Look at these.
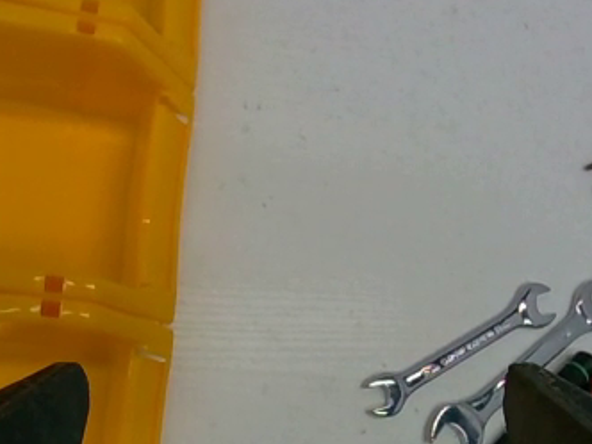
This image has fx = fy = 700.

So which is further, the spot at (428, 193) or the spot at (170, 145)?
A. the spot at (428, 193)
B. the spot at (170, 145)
A.
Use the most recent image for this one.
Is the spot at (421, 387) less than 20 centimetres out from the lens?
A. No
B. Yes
A.
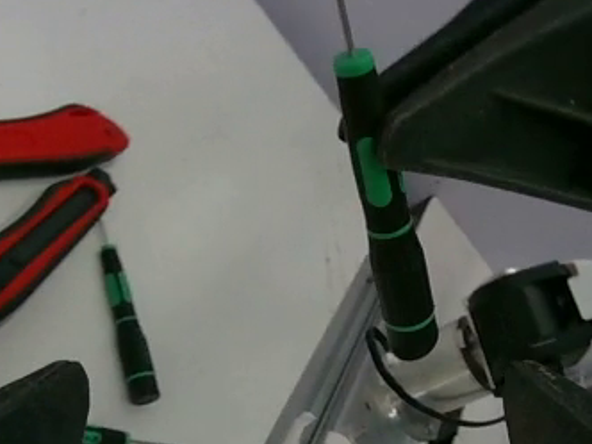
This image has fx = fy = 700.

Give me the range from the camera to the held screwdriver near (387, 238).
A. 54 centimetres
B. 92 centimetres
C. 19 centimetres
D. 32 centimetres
C.
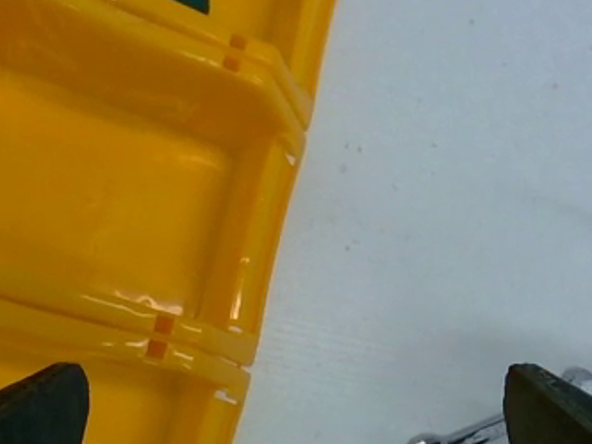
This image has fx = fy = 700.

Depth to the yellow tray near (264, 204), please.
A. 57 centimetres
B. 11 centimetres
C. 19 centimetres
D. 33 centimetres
D.
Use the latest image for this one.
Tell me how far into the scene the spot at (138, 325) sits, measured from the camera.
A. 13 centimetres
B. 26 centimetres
B.
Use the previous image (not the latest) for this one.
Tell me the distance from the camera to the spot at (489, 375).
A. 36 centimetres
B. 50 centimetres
B.
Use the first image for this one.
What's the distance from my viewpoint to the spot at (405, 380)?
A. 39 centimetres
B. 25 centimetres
A.
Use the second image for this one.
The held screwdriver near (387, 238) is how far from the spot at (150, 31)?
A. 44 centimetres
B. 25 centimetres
A.
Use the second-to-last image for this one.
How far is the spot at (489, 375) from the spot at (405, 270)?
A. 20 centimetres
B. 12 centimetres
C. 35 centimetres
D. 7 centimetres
C.
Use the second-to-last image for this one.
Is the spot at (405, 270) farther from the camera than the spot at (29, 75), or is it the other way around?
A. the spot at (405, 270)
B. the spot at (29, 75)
B.
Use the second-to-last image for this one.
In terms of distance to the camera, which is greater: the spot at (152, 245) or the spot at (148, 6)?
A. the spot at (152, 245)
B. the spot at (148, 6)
B.
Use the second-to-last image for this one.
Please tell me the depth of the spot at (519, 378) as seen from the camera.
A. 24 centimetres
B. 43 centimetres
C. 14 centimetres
C.
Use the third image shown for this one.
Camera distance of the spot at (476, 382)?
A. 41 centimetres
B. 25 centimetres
A.
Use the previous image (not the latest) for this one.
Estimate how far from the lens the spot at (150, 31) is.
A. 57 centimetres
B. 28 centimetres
A.
